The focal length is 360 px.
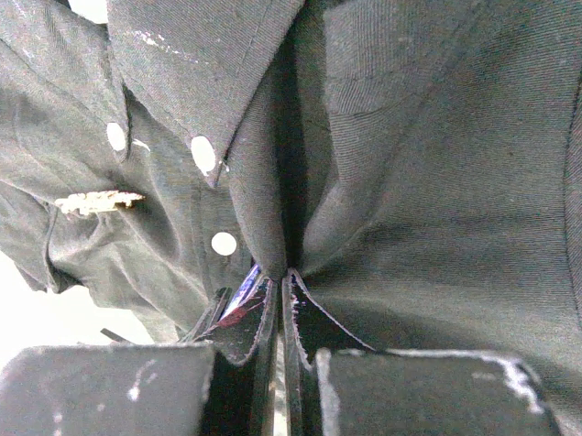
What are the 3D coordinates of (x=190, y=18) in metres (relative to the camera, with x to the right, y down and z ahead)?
(-0.028, -0.054, 0.098)

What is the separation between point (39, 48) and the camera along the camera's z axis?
0.136 meters

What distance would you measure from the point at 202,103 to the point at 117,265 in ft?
0.765

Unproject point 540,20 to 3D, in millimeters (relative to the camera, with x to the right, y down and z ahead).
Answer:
(54, -43, 77)

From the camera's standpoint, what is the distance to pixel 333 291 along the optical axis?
0.475 ft

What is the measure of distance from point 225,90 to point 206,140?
1.8 cm

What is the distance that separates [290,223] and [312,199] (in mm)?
13

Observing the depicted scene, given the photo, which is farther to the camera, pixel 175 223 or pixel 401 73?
pixel 175 223

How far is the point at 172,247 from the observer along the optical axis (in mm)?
193

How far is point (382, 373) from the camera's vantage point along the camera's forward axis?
33mm

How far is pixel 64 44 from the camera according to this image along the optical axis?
13.2 cm

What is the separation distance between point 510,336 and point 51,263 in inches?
12.92

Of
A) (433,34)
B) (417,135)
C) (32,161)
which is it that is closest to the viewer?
(433,34)

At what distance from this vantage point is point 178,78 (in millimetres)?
107

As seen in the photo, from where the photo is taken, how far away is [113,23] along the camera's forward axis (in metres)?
0.108

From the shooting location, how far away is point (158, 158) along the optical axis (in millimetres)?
165

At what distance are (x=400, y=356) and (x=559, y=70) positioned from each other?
8.4 centimetres

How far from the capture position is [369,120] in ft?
0.305

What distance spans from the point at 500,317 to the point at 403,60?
90mm

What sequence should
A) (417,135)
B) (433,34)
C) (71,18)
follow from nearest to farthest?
(433,34), (417,135), (71,18)

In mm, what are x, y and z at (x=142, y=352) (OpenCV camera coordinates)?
(-14, 13, 34)

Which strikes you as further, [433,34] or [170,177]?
[170,177]

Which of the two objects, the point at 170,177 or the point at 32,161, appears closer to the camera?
the point at 170,177
